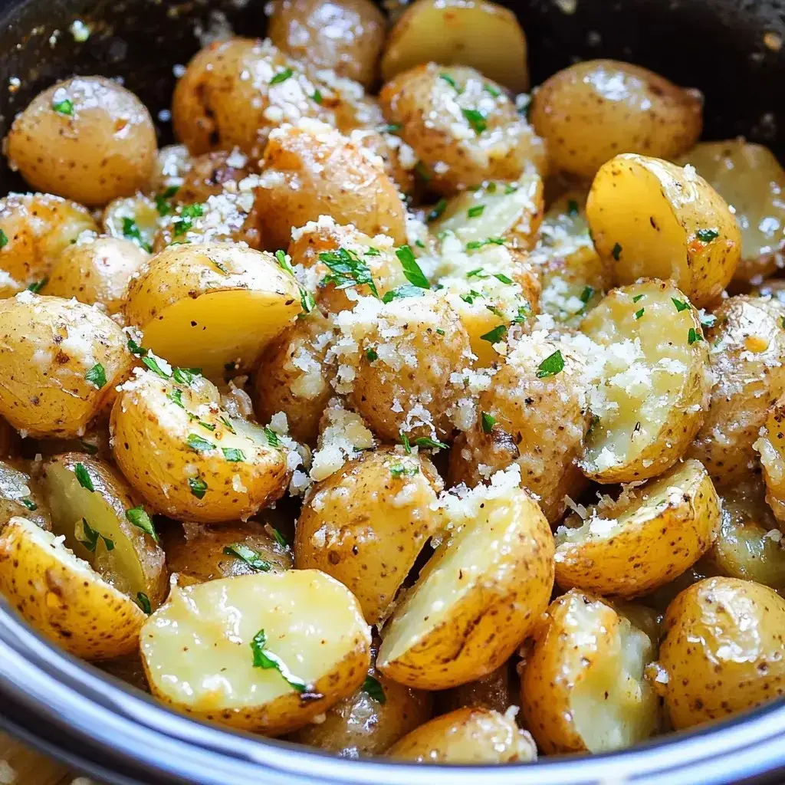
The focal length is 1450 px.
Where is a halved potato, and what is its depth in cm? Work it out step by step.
Location: (250, 638)
Edge pixels: (142, 658), (369, 641)
Size in pixels = √((369 - 142)² + (658 - 641)²) = 228 px
Physical size ≈ 4.9 cm
Depth = focal length · physical size / size in pixels = 1450 · 4.9 / 228 = 31.2 cm
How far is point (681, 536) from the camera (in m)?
0.34
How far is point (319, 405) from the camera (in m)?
0.36
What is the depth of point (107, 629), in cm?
31.7
